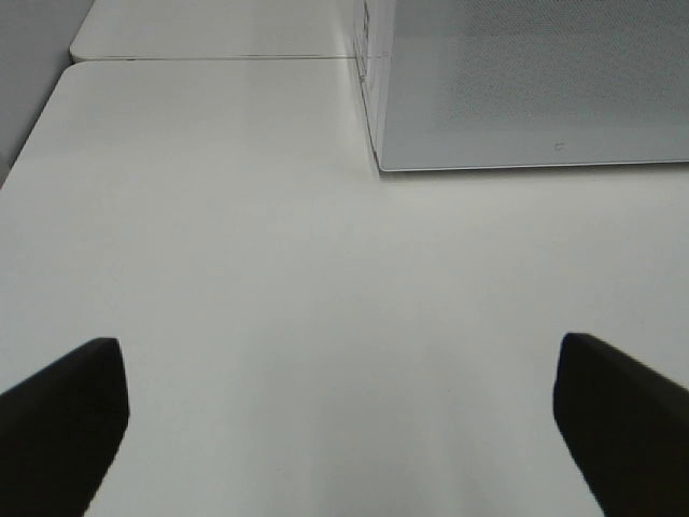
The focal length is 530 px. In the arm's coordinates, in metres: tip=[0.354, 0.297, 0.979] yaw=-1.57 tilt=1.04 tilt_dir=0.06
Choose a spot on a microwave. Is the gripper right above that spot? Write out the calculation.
Microwave: at (517, 97)
Going straight down, the gripper lands: below the picture
Offset right in the picture: about 0.115 m
Offset up in the picture: about 0.262 m
Picture right, in the arm's axes = (cos(yaw), sin(yaw)) = (cos(-1.57), sin(-1.57)) = (0.001, -1.000)
Picture up, in the arm's axes = (-sin(yaw), cos(yaw)) = (1.000, 0.001)
Move = offset right * picture right + offset up * picture up = 0.115 * (0.001, -1.000) + 0.262 * (1.000, 0.001) = (0.262, -0.115) m
Goal = tip + move = (0.354, 0.297) + (0.262, -0.115) = (0.616, 0.182) m
Distance to move = sqrt(0.262^2 + (-0.115)^2) = 0.286 m
Lined up (within 0.02 m)? 0.286 >= 0.02, so no
